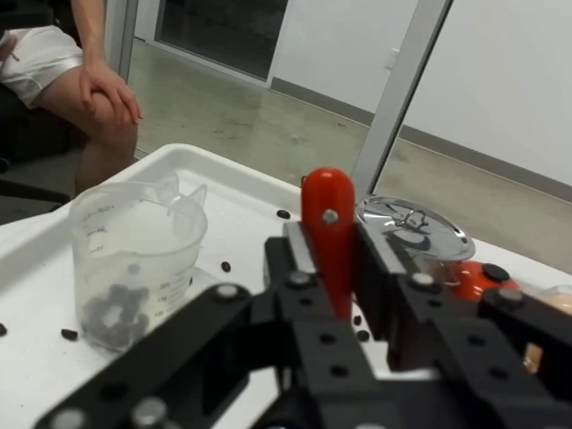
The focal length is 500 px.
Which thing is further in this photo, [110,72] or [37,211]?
[37,211]

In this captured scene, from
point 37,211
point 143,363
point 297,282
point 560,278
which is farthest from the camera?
point 37,211

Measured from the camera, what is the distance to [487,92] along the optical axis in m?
2.715

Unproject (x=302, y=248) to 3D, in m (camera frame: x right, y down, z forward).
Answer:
(0.004, 0.010, 0.147)

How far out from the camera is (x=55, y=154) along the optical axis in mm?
1756

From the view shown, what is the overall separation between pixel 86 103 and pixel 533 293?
3.013 ft

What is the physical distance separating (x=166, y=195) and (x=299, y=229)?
0.640 feet

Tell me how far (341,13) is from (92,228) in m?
2.757

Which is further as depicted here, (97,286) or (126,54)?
(126,54)

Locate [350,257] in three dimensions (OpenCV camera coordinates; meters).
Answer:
(0.021, 0.014, 0.169)

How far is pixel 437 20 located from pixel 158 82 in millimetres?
1749

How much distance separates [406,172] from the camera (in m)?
2.575

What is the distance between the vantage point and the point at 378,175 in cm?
170.8

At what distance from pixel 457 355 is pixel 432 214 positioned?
1.188 feet

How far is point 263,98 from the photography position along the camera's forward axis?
293.8 centimetres

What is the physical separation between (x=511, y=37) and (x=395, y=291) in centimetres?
282.6

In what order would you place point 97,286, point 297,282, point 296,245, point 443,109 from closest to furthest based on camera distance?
1. point 297,282
2. point 296,245
3. point 97,286
4. point 443,109

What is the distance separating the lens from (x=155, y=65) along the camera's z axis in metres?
2.976

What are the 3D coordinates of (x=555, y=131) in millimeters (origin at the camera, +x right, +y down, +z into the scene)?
(1353, -420, 2665)

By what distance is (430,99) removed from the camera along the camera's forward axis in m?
2.843

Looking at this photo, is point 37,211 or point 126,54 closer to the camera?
point 37,211

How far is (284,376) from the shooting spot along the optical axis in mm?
120

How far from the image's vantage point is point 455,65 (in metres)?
2.728
